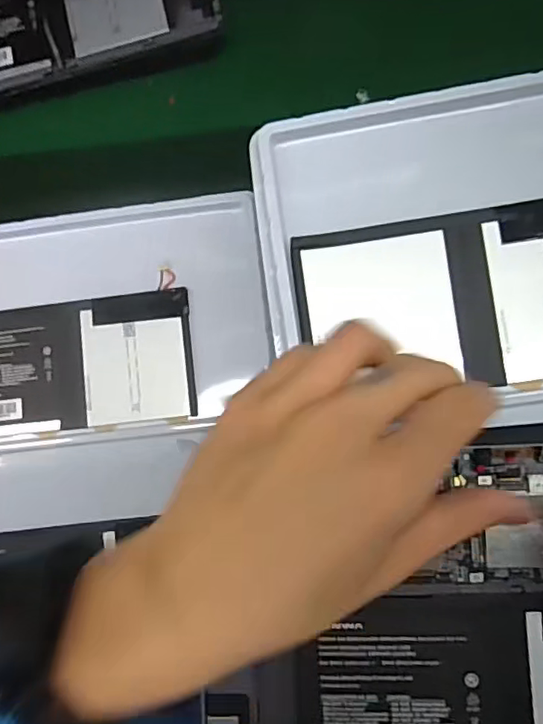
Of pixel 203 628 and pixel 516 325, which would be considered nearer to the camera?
pixel 203 628

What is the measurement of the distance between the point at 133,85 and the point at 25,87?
3.23 inches

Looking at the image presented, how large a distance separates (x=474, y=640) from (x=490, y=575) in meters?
0.03

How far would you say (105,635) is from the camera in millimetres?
196

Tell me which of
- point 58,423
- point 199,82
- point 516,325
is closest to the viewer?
point 516,325

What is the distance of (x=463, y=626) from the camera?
253 mm

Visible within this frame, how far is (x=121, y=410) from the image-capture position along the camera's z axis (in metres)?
0.40

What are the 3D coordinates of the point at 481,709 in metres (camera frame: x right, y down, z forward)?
(0.089, 0.148, 0.249)

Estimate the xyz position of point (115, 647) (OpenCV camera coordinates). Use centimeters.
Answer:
(-5.3, 9.7, 19.5)

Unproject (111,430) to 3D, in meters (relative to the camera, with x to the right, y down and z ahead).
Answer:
(-0.112, 0.048, 0.403)

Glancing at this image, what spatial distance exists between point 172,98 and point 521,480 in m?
0.37

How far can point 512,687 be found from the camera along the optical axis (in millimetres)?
250

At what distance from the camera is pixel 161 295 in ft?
1.35

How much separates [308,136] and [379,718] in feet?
0.92

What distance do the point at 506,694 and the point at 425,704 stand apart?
34mm

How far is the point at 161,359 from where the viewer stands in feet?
1.33

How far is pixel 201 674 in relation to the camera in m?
0.19

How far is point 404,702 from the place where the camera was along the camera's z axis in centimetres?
25.1

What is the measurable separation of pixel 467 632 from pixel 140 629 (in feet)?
0.47

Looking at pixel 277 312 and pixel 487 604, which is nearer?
pixel 487 604

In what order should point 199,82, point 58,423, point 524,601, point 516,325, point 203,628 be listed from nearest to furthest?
point 203,628 < point 524,601 < point 516,325 < point 58,423 < point 199,82

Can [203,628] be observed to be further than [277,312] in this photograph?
No

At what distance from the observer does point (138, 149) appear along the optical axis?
1.733 feet
